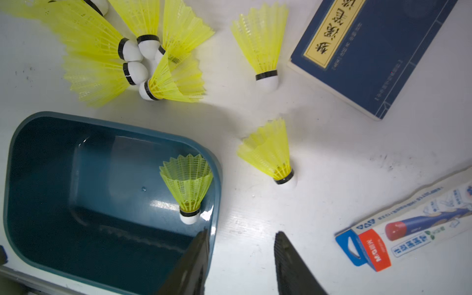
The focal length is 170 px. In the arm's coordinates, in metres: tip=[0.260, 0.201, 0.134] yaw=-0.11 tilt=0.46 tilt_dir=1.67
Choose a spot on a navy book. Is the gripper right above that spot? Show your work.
Navy book: pixel (370, 51)
Spot straight below the gripper: (247, 186)
Gap right in the picture: about 0.142 m
Gap up in the picture: about 0.154 m
Picture right, in the arm's axes = (cos(yaw), sin(yaw)) = (cos(-0.11), sin(-0.11)) = (0.994, -0.110)
Picture up, in the arm's axes = (-sin(yaw), cos(yaw)) = (0.110, 0.994)
Move = gap right * picture right + gap up * picture up = 0.142 * (0.994, -0.110) + 0.154 * (0.110, 0.994) = (0.158, 0.137) m
Goal = tip + move = (0.260, 0.201) + (0.158, 0.137) = (0.418, 0.338) m
Length of the move = sqrt(0.158^2 + 0.137^2) = 0.209 m
Lined up (within 0.02 m)? 0.209 >= 0.02, so no
